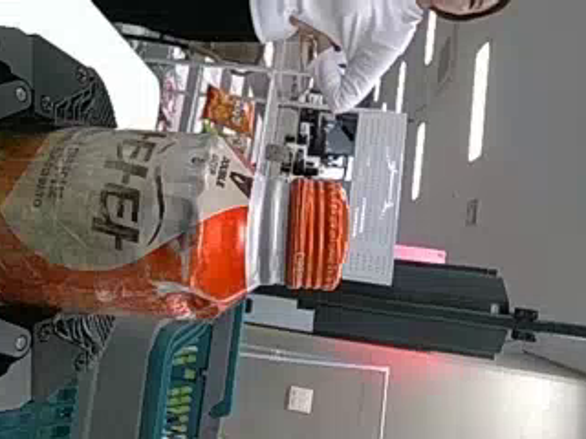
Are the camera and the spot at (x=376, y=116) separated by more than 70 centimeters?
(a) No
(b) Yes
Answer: (b) Yes
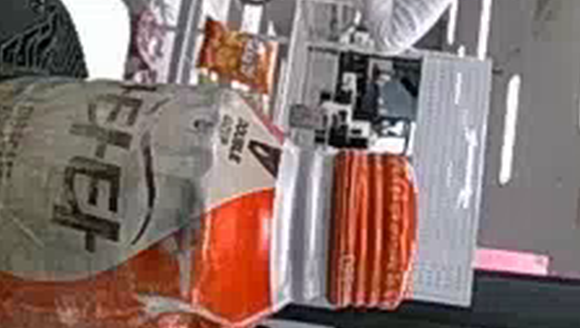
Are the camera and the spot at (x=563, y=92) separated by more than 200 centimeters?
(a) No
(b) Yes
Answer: (b) Yes
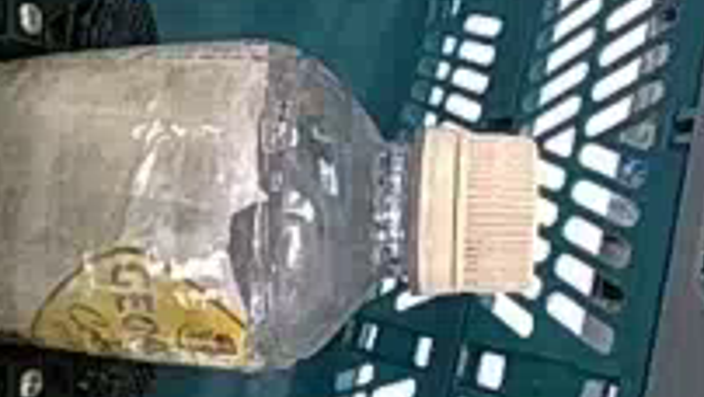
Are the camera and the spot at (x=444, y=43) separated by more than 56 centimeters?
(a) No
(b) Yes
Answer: (a) No
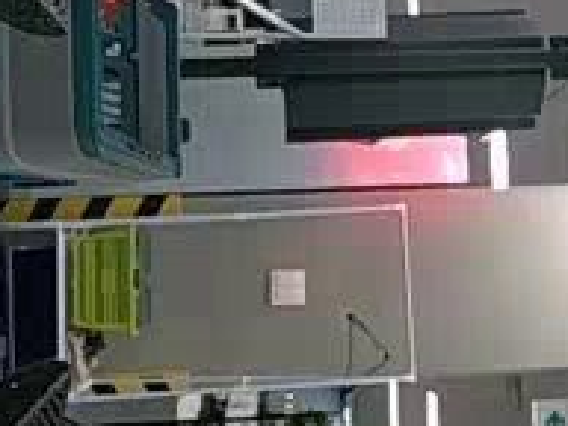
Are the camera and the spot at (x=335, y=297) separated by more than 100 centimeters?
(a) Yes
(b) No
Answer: (a) Yes
